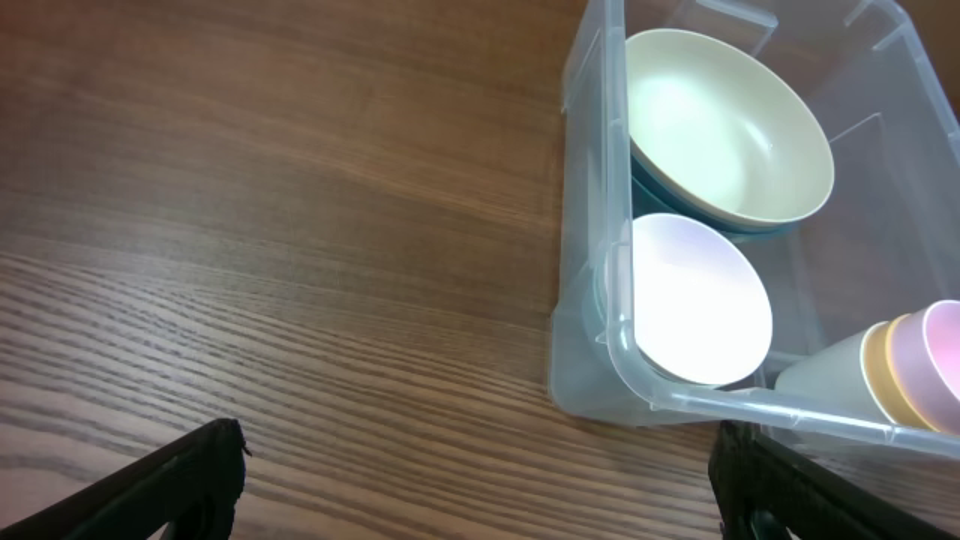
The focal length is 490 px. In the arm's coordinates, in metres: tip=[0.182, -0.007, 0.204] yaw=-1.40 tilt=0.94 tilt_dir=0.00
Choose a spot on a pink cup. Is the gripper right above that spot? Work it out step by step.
Pink cup: at (927, 330)
Going straight down, the gripper lands at: (396, 490)
Offset right in the picture ≈ 0.277 m
Offset up in the picture ≈ 0.080 m
Picture right, in the arm's axes = (cos(yaw), sin(yaw)) = (cos(-1.40), sin(-1.40)) = (0.170, -0.985)
Picture up, in the arm's axes = (-sin(yaw), cos(yaw)) = (0.985, 0.170)
Move = offset right * picture right + offset up * picture up = 0.277 * (0.170, -0.985) + 0.080 * (0.985, 0.170) = (0.126, -0.259) m
Target = tip + move = (0.182, -0.007) + (0.126, -0.259) = (0.308, -0.266) m
Distance to move = sqrt(0.126^2 + (-0.259)^2) = 0.288 m
Lined up (within 0.02 m)? 0.288 >= 0.02, so no
